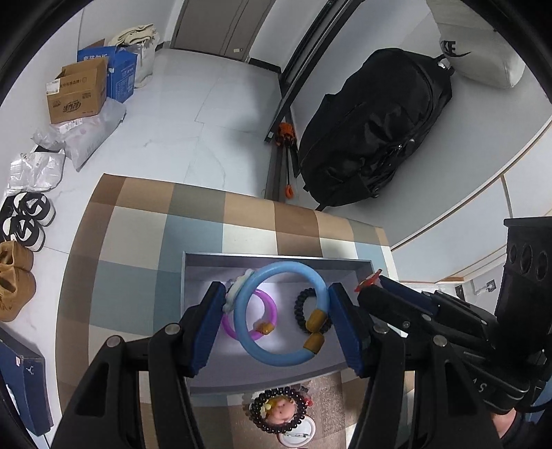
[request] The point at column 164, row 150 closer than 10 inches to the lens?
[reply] no
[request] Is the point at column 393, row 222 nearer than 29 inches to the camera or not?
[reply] yes
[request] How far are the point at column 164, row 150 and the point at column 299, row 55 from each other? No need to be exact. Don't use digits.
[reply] sixty-three inches
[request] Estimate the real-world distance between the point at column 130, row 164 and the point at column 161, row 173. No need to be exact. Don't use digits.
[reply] six inches
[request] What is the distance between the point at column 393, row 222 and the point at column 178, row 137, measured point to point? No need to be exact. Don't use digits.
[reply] thirty-six inches
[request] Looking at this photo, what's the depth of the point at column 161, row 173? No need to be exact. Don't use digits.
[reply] twenty-eight inches
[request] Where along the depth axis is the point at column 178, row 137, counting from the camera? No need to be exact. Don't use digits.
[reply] thirty-two inches
